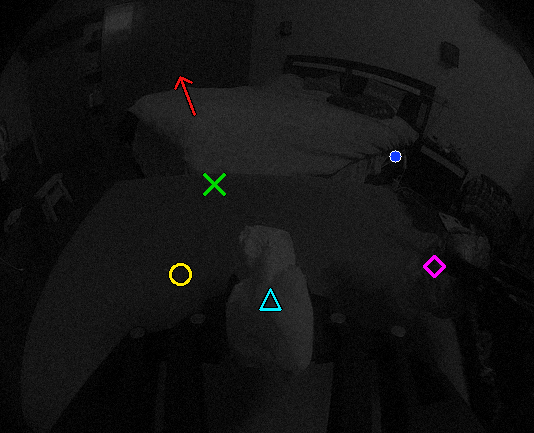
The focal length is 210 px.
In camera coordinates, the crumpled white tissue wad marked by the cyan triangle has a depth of 2.8 inches.
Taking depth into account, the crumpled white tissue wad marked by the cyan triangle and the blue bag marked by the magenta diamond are 5.2 inches apart.
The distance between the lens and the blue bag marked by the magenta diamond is 4.5 inches.
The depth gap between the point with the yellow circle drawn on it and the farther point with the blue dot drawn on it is 37.2 inches.
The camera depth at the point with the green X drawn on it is 13.5 inches.
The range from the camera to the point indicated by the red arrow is 82.0 inches.
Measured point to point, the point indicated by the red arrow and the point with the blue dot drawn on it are 109.7 inches apart.
